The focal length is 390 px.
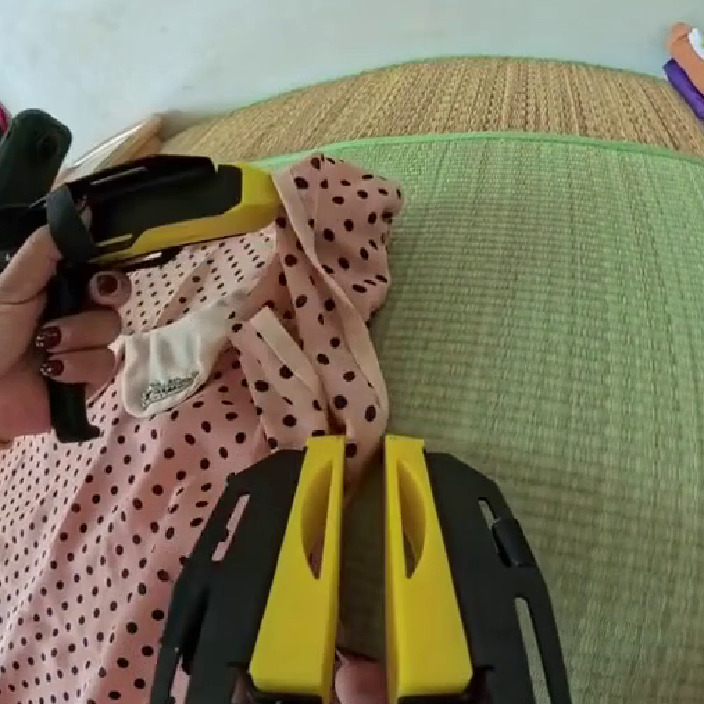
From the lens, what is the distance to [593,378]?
0.180 metres

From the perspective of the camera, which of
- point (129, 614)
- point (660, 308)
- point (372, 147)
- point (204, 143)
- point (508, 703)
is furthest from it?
point (204, 143)

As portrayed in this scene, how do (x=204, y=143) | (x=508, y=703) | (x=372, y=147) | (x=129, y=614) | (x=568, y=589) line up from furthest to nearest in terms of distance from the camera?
(x=204, y=143) > (x=372, y=147) > (x=129, y=614) > (x=568, y=589) > (x=508, y=703)

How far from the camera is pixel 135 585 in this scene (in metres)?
0.175

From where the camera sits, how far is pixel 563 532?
0.462 ft

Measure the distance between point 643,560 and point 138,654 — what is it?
0.258 metres

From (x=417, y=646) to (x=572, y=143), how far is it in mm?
405

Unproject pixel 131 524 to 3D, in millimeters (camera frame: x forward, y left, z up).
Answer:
(200, 138, -98)

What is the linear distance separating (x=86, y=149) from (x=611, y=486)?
117.2cm

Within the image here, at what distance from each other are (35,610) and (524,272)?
0.415m

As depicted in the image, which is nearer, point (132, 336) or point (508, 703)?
point (508, 703)

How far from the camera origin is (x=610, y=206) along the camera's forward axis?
0.826 feet

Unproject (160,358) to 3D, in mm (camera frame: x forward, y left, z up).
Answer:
(277, 144, 0)

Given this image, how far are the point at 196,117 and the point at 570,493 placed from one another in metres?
0.872

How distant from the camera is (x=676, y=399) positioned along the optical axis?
6.23 inches

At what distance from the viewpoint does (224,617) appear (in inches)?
2.28

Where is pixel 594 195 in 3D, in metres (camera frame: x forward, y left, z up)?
(0.262, -0.183, 0.132)

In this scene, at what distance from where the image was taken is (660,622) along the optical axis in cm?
10.2

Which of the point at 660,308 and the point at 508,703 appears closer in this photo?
the point at 508,703

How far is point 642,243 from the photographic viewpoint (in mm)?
224

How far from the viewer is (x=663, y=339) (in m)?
0.180

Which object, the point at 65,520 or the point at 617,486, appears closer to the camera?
the point at 617,486

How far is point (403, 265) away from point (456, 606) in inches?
9.16
